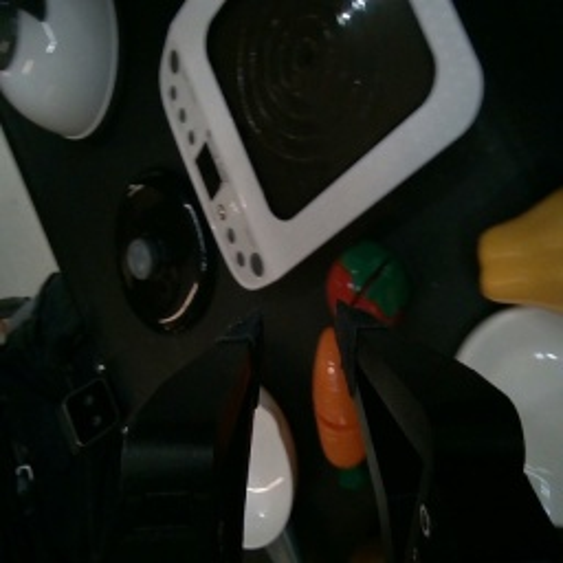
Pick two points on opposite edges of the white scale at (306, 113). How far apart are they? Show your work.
True span ≈ 19.1 cm
Opposite edges: (183, 162), (469, 42)
Apparent span = √((469 − 183)² + (162 − 42)²) = 310 px
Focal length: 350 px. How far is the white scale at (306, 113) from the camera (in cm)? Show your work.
Depth = focal length × true span ÷ apparent span = 350 × 19.1 ÷ 310 = 21.6 cm
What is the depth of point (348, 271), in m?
0.211
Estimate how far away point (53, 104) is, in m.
0.302
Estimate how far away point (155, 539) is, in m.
0.065
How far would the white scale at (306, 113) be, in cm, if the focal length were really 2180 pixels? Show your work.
Depth = focal length × true span ÷ apparent span = 2180 × 19.1 ÷ 310 = 134.3 cm
